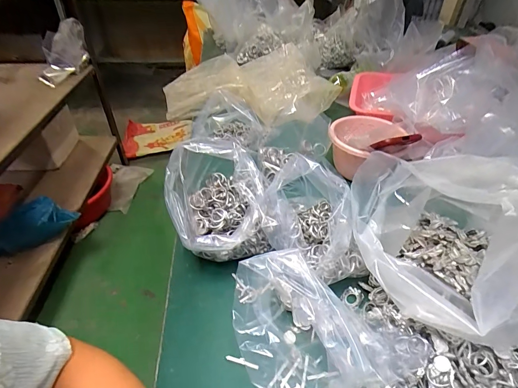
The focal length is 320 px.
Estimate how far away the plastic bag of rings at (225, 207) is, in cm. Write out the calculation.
Edges: (219, 138), (219, 262)
True span ≈ 17.3 cm
Span in pixels = 262 − 138 = 124 px
Depth = focal length × true span ÷ span in pixels = 320 × 17.3 ÷ 124 = 44.6 cm
